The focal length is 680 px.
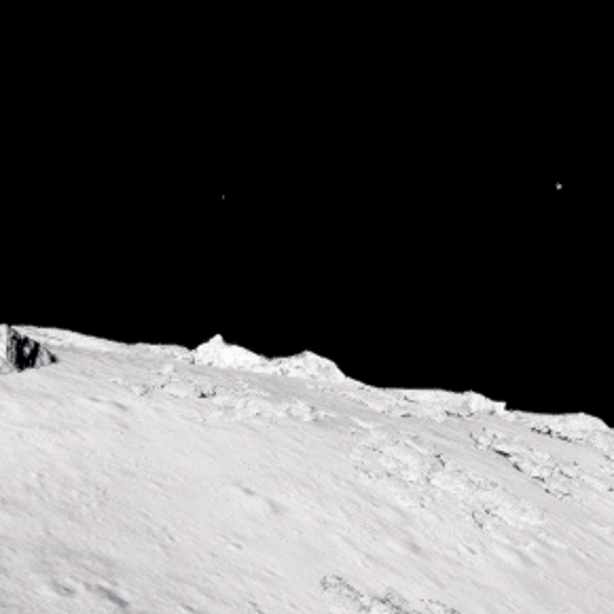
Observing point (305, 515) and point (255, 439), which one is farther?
point (255, 439)

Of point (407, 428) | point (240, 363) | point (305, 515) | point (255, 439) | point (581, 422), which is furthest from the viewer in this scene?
point (581, 422)

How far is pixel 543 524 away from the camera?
26601 mm

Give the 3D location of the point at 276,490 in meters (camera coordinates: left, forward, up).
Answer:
(1.06, 22.36, -6.33)

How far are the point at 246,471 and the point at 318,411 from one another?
33.0 ft

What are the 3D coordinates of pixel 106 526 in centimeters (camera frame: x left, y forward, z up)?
(521, 1651, -571)

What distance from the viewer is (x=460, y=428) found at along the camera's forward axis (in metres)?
38.9

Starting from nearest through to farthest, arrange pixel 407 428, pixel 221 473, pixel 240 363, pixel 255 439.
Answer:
pixel 221 473, pixel 255 439, pixel 407 428, pixel 240 363

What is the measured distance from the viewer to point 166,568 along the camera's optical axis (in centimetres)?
1525

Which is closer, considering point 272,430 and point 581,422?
point 272,430

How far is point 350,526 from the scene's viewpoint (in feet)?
69.6

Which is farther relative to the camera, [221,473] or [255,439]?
[255,439]

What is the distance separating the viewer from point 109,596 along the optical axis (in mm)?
13111

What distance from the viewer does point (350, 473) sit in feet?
84.7

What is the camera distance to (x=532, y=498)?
29.4 metres

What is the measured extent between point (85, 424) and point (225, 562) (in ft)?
31.9

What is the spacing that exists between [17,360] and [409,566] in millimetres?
18655

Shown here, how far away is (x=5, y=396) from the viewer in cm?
2469

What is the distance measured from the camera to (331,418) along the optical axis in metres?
32.8

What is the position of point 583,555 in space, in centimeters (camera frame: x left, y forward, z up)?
(-1036, 2483, -944)

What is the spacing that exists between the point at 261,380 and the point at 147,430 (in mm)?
14927

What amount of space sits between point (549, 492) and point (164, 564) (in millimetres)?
21630

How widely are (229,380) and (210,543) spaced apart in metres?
19.7
